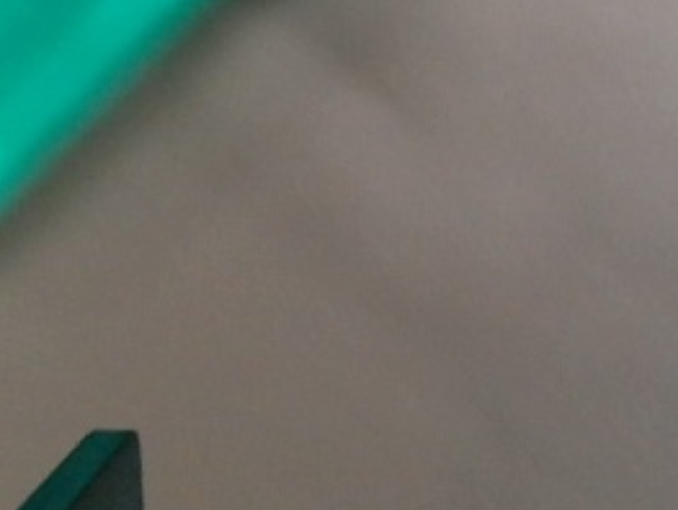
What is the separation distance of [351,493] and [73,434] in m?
0.083

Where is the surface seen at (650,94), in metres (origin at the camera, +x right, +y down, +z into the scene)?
(0.083, -0.042, 0.255)

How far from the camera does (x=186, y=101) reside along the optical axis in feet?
0.886

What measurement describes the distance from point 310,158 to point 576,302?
8.5cm

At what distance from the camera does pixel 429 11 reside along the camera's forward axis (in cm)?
25.3

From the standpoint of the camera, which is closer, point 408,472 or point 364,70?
point 364,70

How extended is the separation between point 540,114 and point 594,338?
0.227 feet

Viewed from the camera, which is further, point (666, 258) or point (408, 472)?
point (408, 472)

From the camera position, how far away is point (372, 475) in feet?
1.021

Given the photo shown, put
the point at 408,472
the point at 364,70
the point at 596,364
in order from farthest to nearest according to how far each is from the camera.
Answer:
the point at 408,472, the point at 596,364, the point at 364,70

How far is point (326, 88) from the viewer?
0.867 ft

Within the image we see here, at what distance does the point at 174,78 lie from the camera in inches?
10.54

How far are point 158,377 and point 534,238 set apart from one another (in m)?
0.115

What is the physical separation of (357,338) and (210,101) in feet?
0.259

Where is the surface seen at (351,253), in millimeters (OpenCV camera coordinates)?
(4, -1, 283)

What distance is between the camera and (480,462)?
1.003 feet

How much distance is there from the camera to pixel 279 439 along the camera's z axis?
12.16 inches

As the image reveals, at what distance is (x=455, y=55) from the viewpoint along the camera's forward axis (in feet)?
0.842

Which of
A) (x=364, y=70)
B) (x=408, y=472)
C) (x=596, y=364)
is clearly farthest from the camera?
(x=408, y=472)

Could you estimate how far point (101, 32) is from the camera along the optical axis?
0.238 meters

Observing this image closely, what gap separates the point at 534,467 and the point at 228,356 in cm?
9.6

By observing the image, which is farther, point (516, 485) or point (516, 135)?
point (516, 485)

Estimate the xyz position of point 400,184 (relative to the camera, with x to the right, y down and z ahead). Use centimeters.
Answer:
(1.7, -1.9, 27.3)
